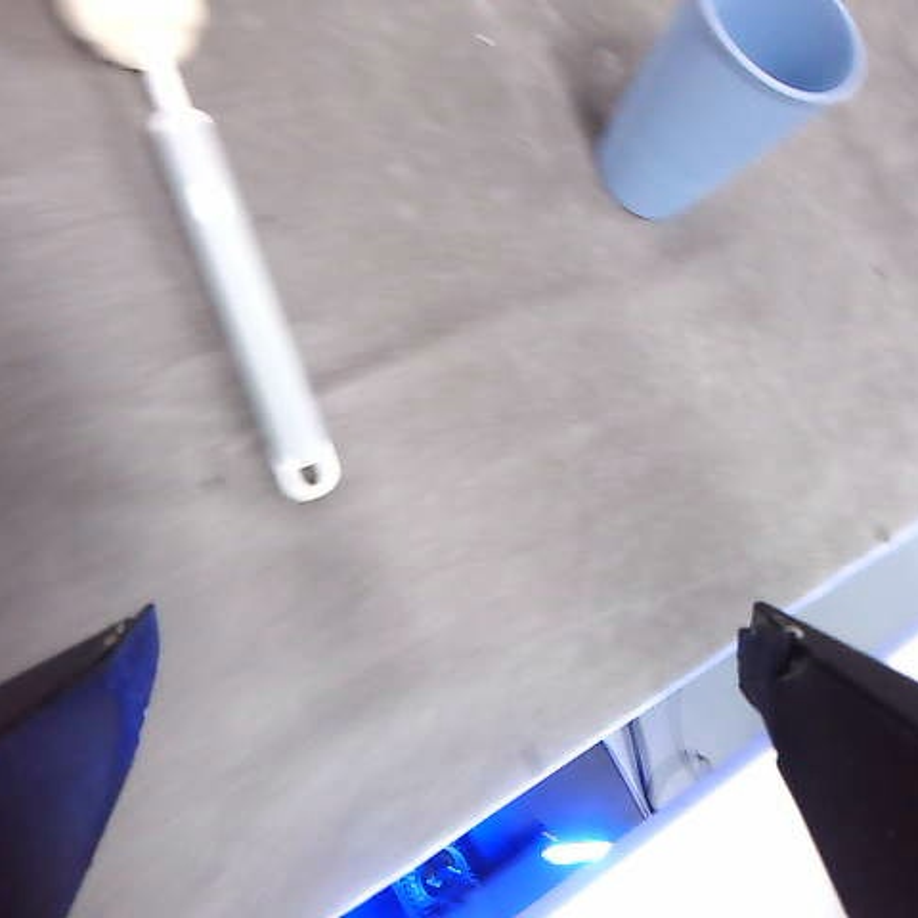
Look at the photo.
To make the cup at <739, 71>'s bounding box enclose the brush handle at <306, 467> as well, do you extend it on the left or right side?
(A) left
(B) right
Answer: A
Dragging a cursor across the photo from the left edge to the right edge, which would it pass first, the cup at <739, 71> or the brush handle at <306, 467>?
(A) the brush handle
(B) the cup
Answer: A
